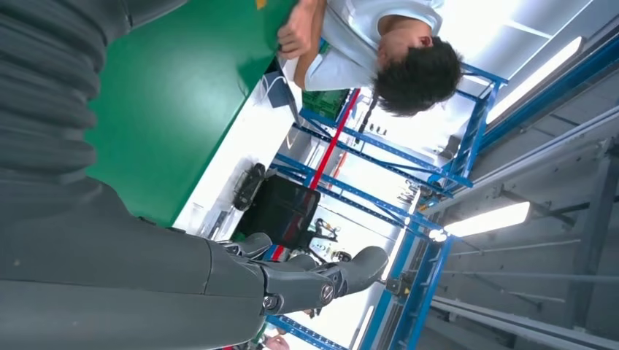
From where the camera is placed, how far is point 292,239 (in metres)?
2.013

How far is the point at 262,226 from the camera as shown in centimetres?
201.2

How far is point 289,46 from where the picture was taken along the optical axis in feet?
2.747

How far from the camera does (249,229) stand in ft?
6.609

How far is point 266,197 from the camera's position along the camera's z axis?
2.011m

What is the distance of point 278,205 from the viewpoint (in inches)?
79.11

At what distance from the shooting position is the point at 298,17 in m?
0.801

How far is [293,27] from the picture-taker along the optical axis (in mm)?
791
